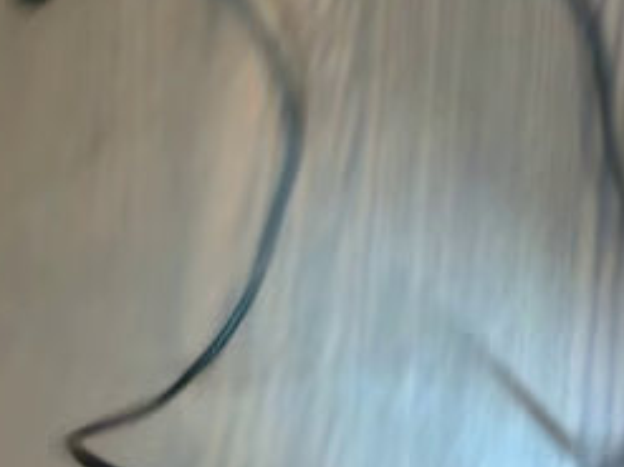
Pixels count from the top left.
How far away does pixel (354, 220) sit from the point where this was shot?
344 millimeters.
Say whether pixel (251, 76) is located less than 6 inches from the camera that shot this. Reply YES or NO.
NO.
